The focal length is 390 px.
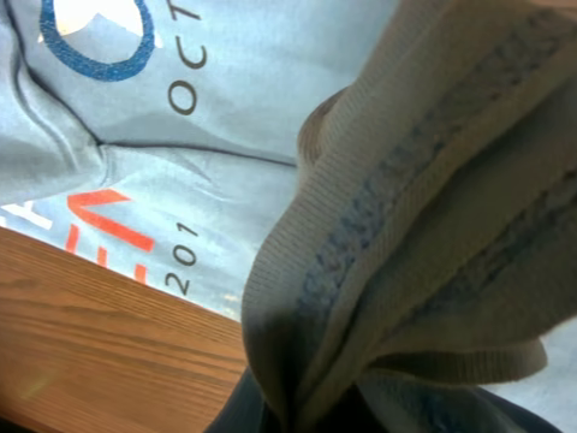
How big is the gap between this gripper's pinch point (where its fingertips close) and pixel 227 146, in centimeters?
10.5

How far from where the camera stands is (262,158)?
0.17 metres

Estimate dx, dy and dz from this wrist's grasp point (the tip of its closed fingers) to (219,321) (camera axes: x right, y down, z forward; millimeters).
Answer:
(-43, 28, 139)

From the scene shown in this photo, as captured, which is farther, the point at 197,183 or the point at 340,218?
the point at 197,183

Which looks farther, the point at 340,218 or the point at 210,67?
the point at 210,67

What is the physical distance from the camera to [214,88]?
162 mm

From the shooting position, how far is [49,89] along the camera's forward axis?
0.17m

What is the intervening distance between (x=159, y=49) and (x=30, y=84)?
58 millimetres

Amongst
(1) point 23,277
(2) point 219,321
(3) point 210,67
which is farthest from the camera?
(1) point 23,277

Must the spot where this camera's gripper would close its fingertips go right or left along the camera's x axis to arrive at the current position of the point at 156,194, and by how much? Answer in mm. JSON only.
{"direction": "left", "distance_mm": 67}

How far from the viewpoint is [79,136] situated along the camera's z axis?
173mm

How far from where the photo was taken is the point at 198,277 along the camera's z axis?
8.28 inches

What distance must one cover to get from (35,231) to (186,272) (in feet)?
0.34

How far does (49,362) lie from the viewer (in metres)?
0.32

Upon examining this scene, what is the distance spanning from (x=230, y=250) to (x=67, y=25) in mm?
124

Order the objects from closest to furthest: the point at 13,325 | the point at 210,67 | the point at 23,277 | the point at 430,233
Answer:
the point at 430,233, the point at 210,67, the point at 23,277, the point at 13,325

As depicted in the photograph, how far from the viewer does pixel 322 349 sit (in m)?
0.07

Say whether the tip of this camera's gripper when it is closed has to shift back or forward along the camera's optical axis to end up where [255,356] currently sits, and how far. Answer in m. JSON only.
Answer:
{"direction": "back", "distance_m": 0.019}

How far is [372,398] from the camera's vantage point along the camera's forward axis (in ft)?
0.21

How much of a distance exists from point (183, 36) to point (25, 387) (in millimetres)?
356

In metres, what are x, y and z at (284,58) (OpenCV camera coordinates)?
(-0.002, -0.061, 0.149)

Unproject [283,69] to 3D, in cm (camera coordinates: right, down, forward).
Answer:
(-0.2, -5.7, 15.1)

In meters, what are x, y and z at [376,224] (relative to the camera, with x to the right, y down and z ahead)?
(0.016, 0.001, 0.070)

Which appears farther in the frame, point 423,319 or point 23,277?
point 23,277

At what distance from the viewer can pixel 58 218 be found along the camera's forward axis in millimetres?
227

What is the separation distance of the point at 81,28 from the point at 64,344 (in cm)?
23.7
